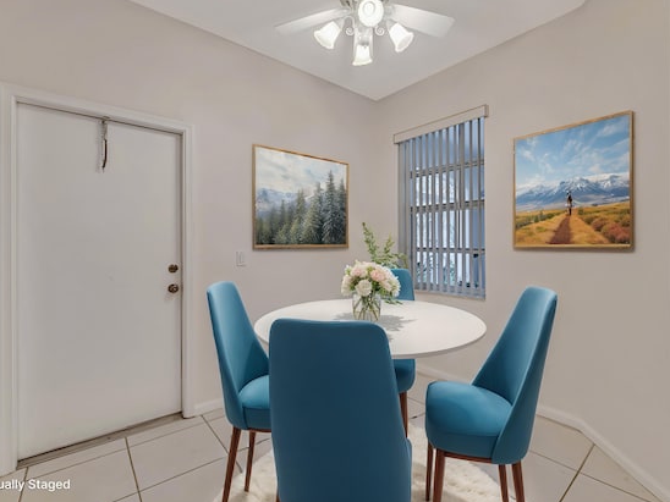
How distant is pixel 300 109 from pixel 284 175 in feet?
2.07

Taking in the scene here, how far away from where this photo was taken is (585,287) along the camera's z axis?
2.04 m

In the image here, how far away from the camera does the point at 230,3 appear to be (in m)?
2.14

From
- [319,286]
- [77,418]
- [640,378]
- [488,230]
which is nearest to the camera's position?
[640,378]

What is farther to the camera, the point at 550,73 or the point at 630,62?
the point at 550,73

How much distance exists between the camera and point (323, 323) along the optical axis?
805 mm

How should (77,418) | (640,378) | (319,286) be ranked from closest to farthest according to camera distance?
(640,378)
(77,418)
(319,286)

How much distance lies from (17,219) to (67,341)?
0.72 meters

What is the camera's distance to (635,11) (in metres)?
1.68

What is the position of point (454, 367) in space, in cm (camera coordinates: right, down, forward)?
(104, 101, 287)

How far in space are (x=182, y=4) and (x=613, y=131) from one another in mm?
2725

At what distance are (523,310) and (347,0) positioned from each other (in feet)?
6.11

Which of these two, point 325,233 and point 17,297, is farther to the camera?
point 325,233

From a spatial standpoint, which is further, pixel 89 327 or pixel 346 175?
pixel 346 175

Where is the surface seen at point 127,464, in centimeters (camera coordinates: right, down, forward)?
(-112, 116, 188)

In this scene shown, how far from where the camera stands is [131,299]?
2213mm

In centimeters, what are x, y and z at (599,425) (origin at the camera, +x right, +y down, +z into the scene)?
(159, 105, 195)

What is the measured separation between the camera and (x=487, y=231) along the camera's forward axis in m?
2.64

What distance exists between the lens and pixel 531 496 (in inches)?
60.9

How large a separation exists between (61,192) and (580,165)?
311 cm

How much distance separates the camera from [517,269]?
2.42 m

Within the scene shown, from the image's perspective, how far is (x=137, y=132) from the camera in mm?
2231

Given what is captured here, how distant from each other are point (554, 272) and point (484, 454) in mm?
1525
